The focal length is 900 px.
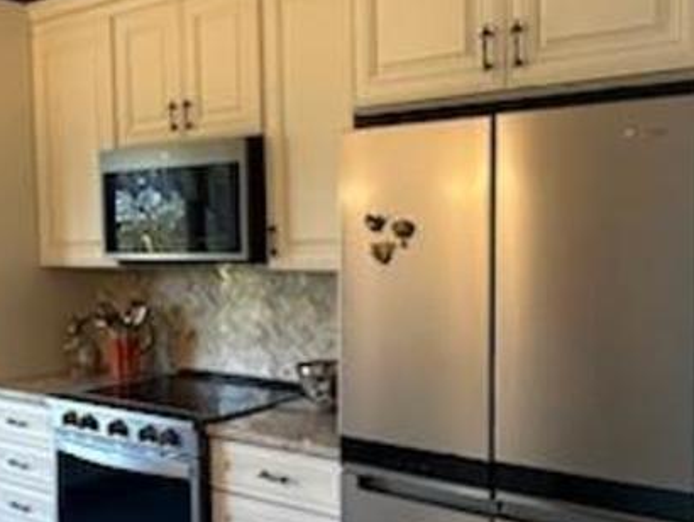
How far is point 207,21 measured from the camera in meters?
3.24

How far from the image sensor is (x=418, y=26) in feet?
7.65

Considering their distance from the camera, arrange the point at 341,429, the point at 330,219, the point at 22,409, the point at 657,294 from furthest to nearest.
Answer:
1. the point at 22,409
2. the point at 330,219
3. the point at 341,429
4. the point at 657,294

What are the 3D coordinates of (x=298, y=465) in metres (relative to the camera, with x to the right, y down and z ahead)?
(-0.14, 0.60, 2.67)

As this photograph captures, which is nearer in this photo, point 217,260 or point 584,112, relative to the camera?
point 584,112

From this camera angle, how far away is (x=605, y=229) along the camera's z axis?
6.55ft

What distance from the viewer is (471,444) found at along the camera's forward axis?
2203 mm

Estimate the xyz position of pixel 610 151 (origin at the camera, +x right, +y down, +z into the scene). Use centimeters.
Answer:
(57, -24, 199)

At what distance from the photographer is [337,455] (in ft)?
8.36

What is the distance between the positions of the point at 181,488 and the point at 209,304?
1005 mm

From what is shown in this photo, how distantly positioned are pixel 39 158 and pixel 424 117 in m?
2.17

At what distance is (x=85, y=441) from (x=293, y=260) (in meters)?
1.01

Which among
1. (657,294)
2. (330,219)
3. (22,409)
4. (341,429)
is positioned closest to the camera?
(657,294)

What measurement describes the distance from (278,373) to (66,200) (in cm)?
118

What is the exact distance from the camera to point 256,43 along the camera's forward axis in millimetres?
3090

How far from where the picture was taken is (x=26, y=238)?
3853 mm

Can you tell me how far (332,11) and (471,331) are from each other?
49.0 inches

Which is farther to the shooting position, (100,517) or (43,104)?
(43,104)

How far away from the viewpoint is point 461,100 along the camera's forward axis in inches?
90.0

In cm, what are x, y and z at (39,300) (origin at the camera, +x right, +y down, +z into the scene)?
(-135, 17, 392)

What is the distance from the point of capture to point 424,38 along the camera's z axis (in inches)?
91.5

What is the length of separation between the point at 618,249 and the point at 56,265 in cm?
265

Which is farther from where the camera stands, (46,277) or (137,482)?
(46,277)
